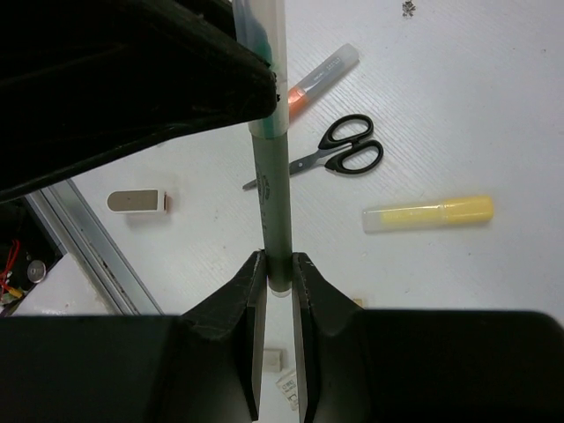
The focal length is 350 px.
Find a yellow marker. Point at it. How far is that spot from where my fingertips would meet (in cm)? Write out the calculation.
Where the fingertips would meet: at (279, 258), depth ≈ 14.9 cm
Yellow marker: at (469, 209), depth ≈ 31.8 cm
Ahead = object depth - fingertip depth = 31.8 - 14.9 = 16.9 cm
Right of the fingertips ≈ 17.5 cm
Down from the fingertips ≈ -2.1 cm
Distance = sqrt(ahead^2 + right^2 + down^2) = sqrt(16.9^2 + 17.5^2 + (-2.1)^2) = 24.4 cm
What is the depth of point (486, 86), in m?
0.343
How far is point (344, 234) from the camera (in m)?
0.359
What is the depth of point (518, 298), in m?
0.311
